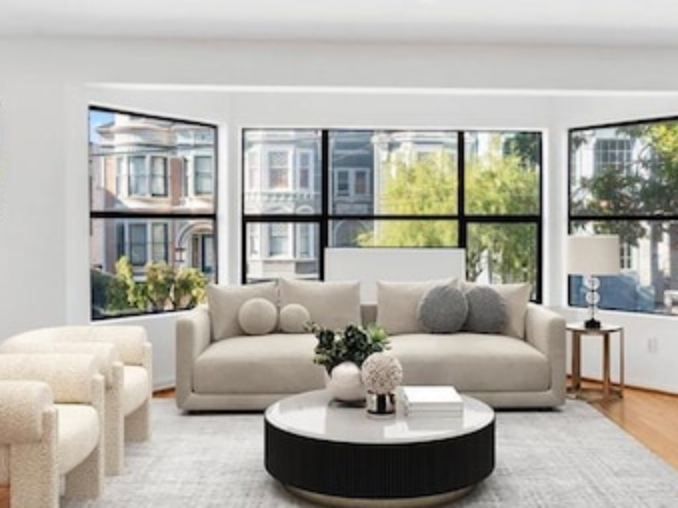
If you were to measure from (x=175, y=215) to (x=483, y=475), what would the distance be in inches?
150

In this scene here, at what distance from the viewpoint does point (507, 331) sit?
232 inches

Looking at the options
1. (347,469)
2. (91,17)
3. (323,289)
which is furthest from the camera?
(323,289)

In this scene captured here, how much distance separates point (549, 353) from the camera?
17.6 feet

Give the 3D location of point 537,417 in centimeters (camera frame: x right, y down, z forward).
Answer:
(130, 106, 520)

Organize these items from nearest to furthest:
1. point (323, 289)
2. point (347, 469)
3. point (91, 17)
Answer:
point (347, 469) < point (91, 17) < point (323, 289)

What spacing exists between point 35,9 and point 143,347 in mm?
2166

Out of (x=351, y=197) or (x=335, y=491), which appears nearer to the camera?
(x=335, y=491)

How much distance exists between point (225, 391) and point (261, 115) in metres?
2.58

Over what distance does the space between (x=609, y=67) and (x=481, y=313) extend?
2.02 metres

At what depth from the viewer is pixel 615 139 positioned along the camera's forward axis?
21.3ft

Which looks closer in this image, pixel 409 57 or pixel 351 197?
pixel 409 57

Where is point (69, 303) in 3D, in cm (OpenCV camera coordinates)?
(-188, 34, 570)

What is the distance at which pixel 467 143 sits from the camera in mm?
6942

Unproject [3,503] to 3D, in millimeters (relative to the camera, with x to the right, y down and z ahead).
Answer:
(-1539, 1142, 3780)

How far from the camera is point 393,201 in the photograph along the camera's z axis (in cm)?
694

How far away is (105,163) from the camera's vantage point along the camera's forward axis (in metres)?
6.20

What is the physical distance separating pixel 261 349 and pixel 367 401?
1565mm

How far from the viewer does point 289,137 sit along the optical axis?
6.97 metres

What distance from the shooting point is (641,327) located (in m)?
6.22

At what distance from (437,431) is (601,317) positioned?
3.33 metres

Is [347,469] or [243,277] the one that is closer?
[347,469]

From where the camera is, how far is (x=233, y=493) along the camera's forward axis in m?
3.81
